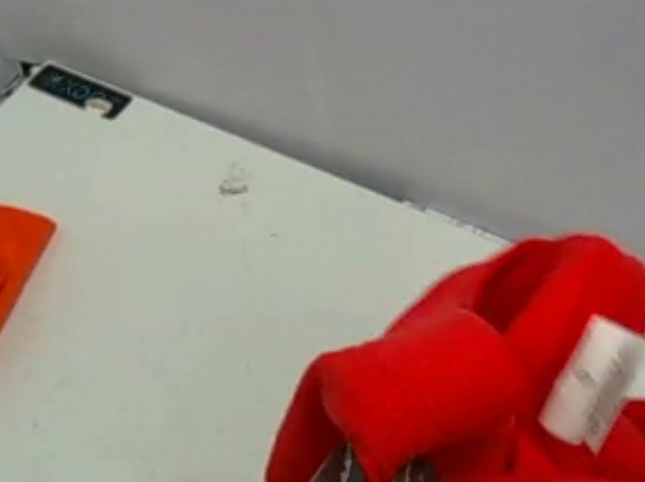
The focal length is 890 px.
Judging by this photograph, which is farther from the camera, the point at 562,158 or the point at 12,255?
the point at 12,255

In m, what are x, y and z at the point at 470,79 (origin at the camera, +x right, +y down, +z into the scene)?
(0.107, -0.115, 0.648)

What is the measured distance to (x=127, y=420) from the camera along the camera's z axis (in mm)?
688

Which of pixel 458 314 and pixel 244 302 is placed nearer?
pixel 458 314

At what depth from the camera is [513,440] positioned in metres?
0.15

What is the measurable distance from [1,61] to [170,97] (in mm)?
211

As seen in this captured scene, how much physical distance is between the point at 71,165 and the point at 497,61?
432mm

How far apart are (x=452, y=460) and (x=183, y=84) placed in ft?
2.48

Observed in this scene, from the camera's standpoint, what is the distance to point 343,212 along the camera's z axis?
79.1 centimetres

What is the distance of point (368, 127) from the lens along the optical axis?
2.480 ft

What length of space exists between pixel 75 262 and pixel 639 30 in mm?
499

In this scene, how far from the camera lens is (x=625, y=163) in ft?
2.02

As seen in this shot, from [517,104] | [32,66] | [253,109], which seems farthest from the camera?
[32,66]

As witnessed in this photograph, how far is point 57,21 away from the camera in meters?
0.90

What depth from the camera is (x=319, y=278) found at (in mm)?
750

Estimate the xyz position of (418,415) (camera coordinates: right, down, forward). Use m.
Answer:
(0.014, 0.026, 0.131)

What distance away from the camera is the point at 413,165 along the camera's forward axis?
2.493ft

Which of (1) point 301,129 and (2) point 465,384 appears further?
(1) point 301,129

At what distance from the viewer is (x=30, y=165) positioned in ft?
2.86

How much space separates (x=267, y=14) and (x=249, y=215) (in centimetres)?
17.2

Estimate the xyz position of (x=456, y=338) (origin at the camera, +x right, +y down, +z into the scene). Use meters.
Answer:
(0.022, 0.016, 0.141)

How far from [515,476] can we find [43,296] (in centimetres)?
67.9

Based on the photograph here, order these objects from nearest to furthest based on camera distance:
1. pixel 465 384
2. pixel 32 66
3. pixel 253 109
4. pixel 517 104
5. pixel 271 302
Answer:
pixel 465 384 → pixel 517 104 → pixel 271 302 → pixel 253 109 → pixel 32 66
